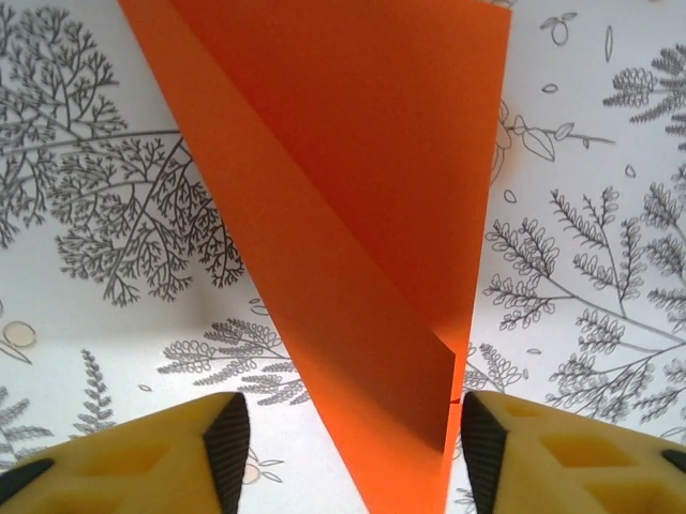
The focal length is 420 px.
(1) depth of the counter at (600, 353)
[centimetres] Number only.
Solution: 13.6
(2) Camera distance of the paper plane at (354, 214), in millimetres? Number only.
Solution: 107
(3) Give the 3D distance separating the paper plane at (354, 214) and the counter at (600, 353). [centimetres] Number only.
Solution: 9.6
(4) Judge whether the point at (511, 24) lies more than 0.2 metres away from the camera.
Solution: No.
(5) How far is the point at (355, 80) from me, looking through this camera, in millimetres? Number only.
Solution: 99
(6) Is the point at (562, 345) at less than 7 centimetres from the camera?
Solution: No.
